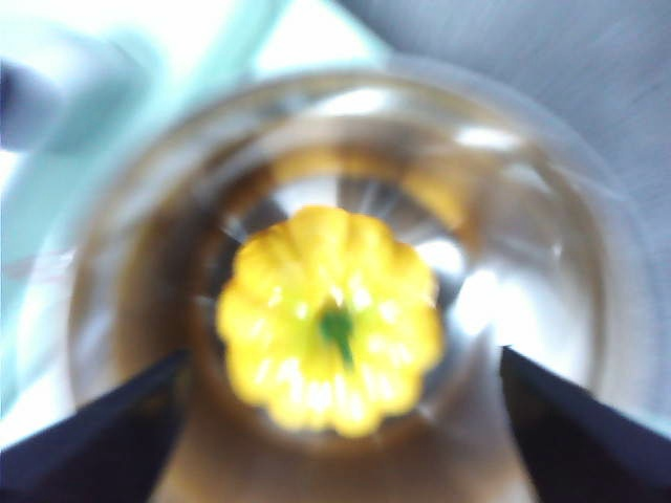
distance, fingertips to the pumpkin located at 330,333:
3.1 cm.
